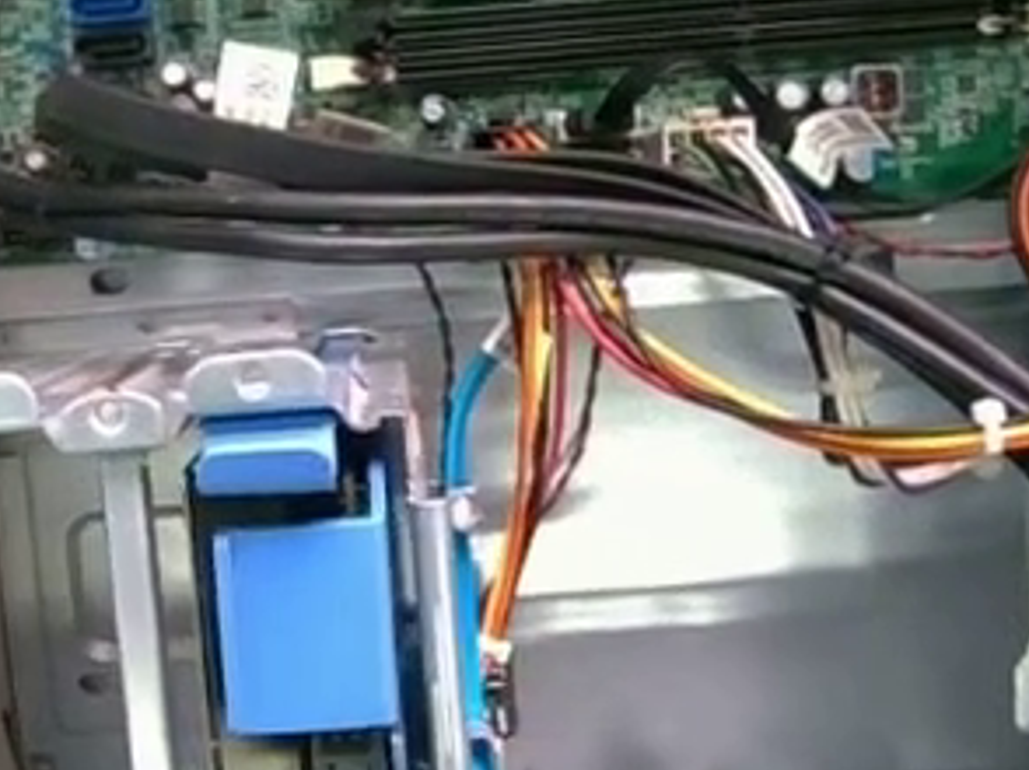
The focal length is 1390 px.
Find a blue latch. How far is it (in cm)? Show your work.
Location: (302, 589)
Endpoints: (287, 414), (309, 732)
Apparent size = √((309 − 287)² + (732 − 414)²) = 319 px
True size ≈ 4.0 cm
Distance from the camera = focal length × true size ÷ apparent size = 1390 × 4.0 ÷ 319 = 17.4 cm
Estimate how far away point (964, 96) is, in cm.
29.9
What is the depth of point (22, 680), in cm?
32.9
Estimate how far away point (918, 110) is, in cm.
29.8
